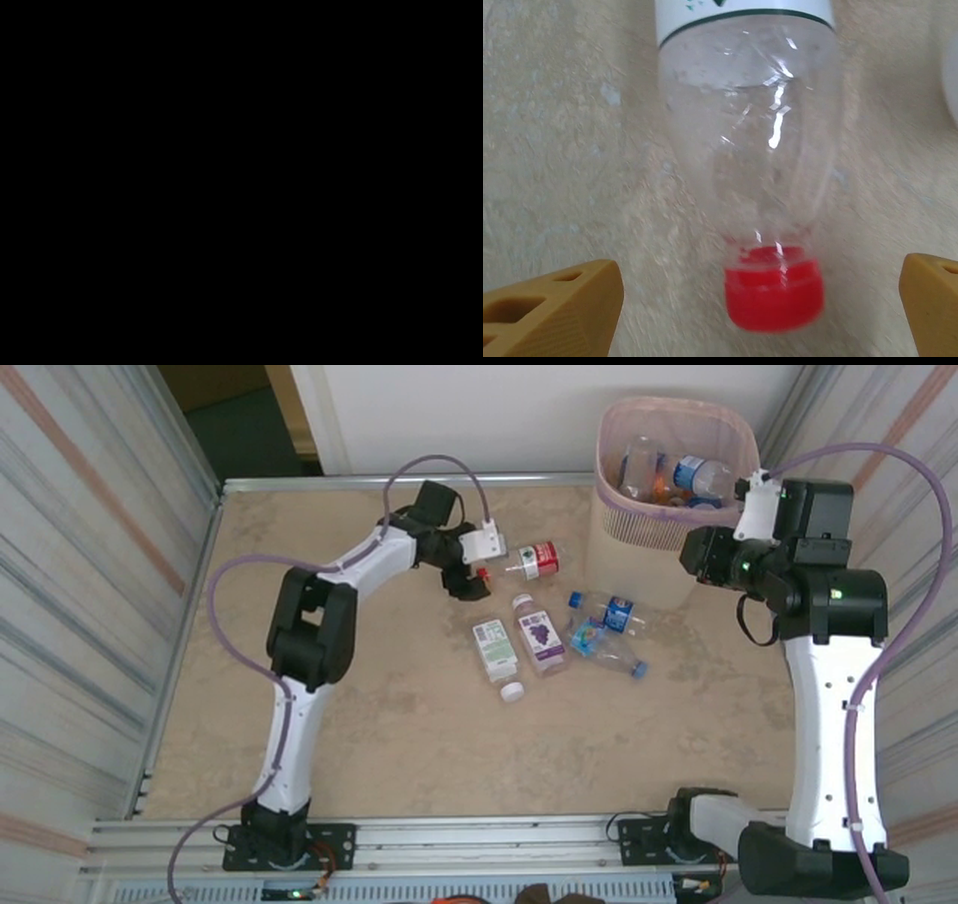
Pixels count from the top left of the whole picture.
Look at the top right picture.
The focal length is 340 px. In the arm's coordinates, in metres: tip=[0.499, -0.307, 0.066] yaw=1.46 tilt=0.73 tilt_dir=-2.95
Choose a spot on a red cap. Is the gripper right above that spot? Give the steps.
Red cap: at (775, 295)
Going straight down, the gripper lands at: (761, 269)
Gap right in the picture: about 0.004 m
Gap up in the picture: about -0.008 m
Picture right, in the arm's axes = (cos(yaw), sin(yaw)) = (cos(1.46), sin(1.46)) = (0.111, 0.994)
Picture up, in the arm's axes = (-sin(yaw), cos(yaw)) = (-0.994, 0.111)
Move = gap right * picture right + gap up * picture up = 0.004 * (0.111, 0.994) + (-0.008) * (-0.994, 0.111) = (0.008, 0.003) m
Goal = tip + move = (0.499, -0.307) + (0.008, 0.003) = (0.507, -0.304) m
Length of the move = sqrt(0.008^2 + 0.003^2) = 0.009 m
Lined up (within 0.02 m)? 0.009 < 0.02, so yes
